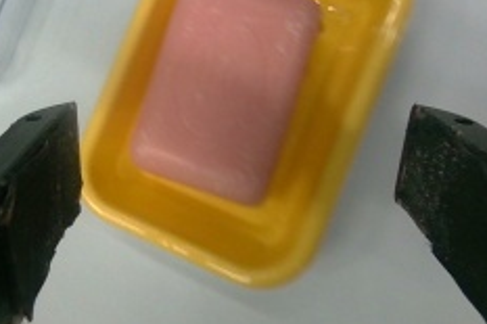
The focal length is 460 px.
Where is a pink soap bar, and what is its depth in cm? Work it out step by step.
Location: (245, 26)
Edges: (157, 61), (293, 107)
Apparent size = sqrt((293 - 157)^2 + (107 - 61)^2) = 144 px
Actual size ≈ 5.2 cm
Distance = focal length * actual size / apparent size = 460 * 5.2 / 144 = 16.6 cm
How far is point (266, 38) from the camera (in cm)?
15.9
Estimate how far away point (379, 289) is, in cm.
18.0
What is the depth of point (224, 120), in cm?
15.8
